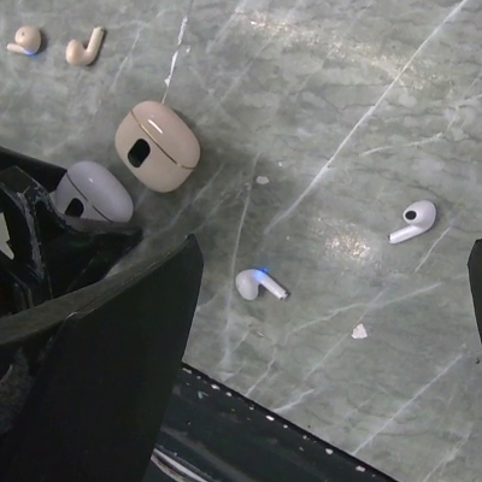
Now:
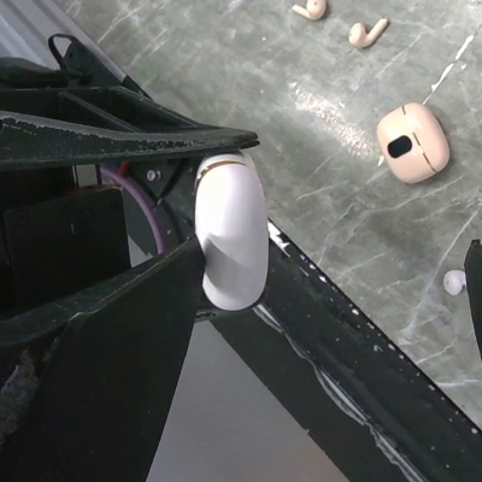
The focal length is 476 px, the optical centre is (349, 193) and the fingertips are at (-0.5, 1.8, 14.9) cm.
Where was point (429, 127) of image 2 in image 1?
[169, 123]
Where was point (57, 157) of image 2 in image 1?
out of view
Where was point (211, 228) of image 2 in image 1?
out of view
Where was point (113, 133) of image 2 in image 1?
out of view
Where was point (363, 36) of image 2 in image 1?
[80, 53]
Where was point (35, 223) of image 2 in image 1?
out of view
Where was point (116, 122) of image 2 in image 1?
out of view
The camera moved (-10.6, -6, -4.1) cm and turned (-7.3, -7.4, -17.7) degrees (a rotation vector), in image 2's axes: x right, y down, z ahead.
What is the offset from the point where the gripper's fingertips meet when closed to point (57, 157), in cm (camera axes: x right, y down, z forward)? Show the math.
In image 1: out of view, so can't triangulate
Estimated depth ≈ 14.8 cm
Right of the camera = (x − centre x) × depth ÷ focal length = (57 − 349) × 14.8 ÷ 476 = -9.1 cm
Down from the camera = (y − centre y) × depth ÷ focal length = (157 − 193) × 14.8 ÷ 476 = -1.1 cm
Offset = (right, down, depth) − fingertips = (-9.1, -1.1, 14.8) − (-0.5, 1.8, 14.9) = (-8.6, -2.9, -0.1) cm
If I closed now, would that point be between the fingertips? no
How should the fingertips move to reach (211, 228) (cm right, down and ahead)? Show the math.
In image 1: out of view, so can't triangulate
Estimated depth ≈ 15.1 cm
Right of the camera = (x − centre x) × depth ÷ focal length = (211 − 349) × 15.1 ÷ 476 = -4.4 cm
Down from the camera = (y − centre y) × depth ÷ focal length = (228 − 193) × 15.1 ÷ 476 = 1.1 cm
Offset = (right, down, depth) − fingertips = (-4.4, 1.1, 15.1) − (-0.5, 1.8, 14.9) = (-3.9, -0.7, 0.2) cm
If I closed now, would that point be between the fingertips? maybe
